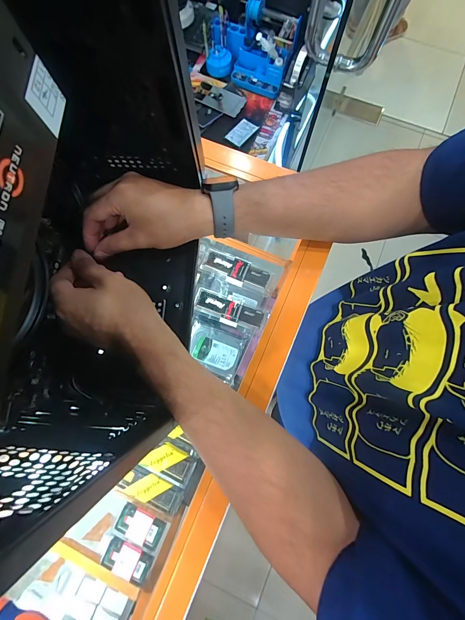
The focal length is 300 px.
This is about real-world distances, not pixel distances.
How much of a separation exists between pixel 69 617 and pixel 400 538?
2.309ft

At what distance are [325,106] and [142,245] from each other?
1.88 meters

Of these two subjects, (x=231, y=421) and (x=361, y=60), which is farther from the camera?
(x=361, y=60)

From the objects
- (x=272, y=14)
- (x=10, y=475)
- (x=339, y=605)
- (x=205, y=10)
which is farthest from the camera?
(x=205, y=10)

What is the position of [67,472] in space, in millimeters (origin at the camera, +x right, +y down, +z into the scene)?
(-90, 87, 171)

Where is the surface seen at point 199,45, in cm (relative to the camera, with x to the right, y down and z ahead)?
(-10.4, -82.2, 88.0)

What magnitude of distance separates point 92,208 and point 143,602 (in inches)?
24.45

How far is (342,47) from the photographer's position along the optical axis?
6.558 feet

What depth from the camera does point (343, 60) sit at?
692mm

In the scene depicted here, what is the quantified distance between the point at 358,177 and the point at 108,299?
0.871ft

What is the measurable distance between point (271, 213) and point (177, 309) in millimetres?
149

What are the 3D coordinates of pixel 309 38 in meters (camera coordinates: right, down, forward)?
(0.188, -0.670, 0.702)

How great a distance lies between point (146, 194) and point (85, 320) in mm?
132

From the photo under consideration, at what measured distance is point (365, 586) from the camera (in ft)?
0.68

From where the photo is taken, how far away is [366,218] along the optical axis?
1.004 feet

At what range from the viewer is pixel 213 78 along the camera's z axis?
0.88 meters

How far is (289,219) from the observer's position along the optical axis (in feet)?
1.00

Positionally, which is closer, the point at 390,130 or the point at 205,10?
the point at 205,10

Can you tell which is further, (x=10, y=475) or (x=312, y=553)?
(x=312, y=553)

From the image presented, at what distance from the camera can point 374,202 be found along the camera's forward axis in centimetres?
29.6

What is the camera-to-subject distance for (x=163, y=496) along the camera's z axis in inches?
21.95

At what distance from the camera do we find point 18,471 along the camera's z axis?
0.563 feet

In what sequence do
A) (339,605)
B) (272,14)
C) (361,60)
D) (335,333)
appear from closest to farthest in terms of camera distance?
(339,605)
(335,333)
(361,60)
(272,14)
